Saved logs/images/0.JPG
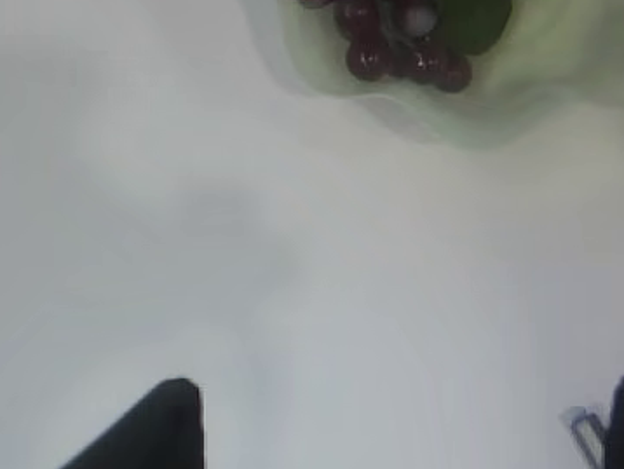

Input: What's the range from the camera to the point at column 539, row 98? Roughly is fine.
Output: 364mm.
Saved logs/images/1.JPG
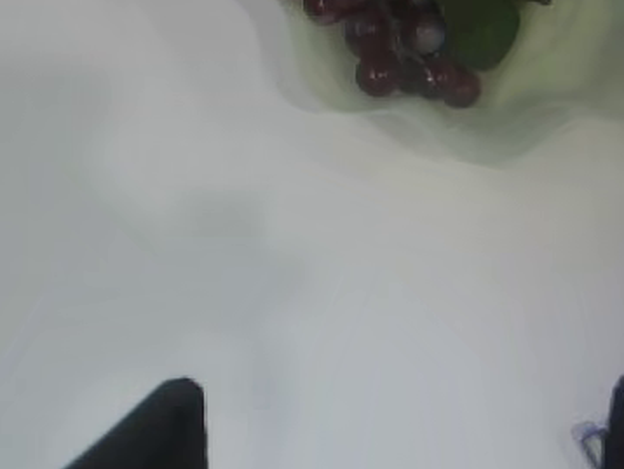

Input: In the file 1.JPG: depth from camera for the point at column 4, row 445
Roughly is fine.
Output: 385mm.
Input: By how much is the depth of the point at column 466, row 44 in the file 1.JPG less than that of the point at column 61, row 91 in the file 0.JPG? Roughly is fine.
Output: 58mm.
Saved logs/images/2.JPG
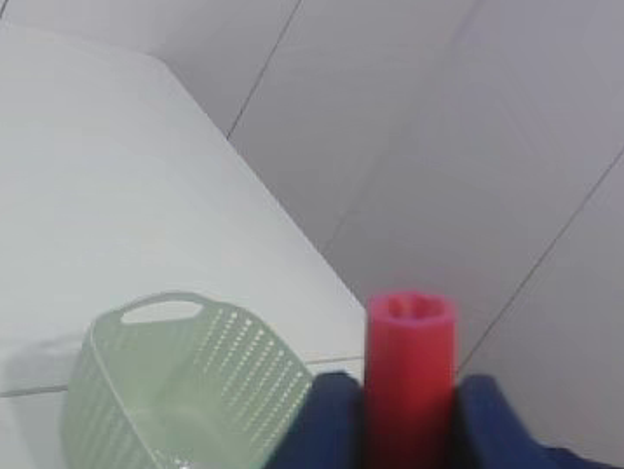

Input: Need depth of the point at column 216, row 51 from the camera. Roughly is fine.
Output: 1303mm.
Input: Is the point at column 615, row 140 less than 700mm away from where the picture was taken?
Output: No.
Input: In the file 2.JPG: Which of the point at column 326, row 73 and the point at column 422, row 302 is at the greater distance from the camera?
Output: The point at column 326, row 73.
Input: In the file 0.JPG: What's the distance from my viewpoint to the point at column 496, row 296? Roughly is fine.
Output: 373mm.
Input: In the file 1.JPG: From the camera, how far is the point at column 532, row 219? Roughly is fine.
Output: 383mm.
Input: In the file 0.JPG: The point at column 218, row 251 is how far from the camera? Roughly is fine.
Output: 391mm.
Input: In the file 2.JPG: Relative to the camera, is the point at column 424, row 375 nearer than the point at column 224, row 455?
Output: Yes.
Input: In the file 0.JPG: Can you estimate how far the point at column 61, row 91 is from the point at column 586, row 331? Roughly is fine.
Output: 266mm.
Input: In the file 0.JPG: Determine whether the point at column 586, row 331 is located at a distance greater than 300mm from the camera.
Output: Yes.
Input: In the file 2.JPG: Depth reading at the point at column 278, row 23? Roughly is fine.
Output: 1326mm.
